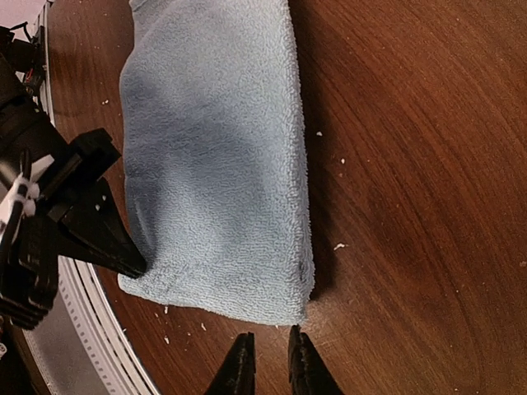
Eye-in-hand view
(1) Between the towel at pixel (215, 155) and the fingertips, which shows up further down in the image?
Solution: In the image, the fingertips appear further down.
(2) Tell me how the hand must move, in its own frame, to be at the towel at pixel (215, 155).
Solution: The fingertips will meet the towel at pixel (215, 155) after a gripper-frame move of 36 mm to the left, 39 mm up and 112 mm forward.
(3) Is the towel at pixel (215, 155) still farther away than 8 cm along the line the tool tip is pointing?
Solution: yes
